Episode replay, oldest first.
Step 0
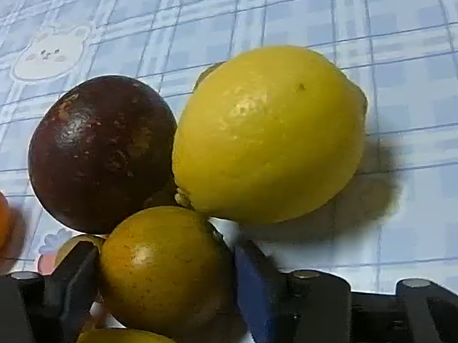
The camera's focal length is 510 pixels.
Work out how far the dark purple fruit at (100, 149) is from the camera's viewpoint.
Around 17.0 cm.
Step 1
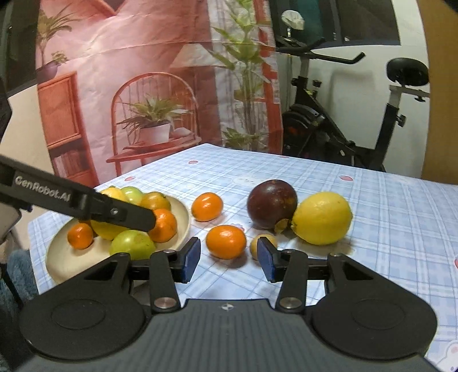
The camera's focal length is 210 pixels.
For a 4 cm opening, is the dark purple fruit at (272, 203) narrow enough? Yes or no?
No.
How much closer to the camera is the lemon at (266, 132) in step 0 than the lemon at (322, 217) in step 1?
4.8 cm.
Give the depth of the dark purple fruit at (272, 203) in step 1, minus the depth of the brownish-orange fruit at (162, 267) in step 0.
9.2 cm.
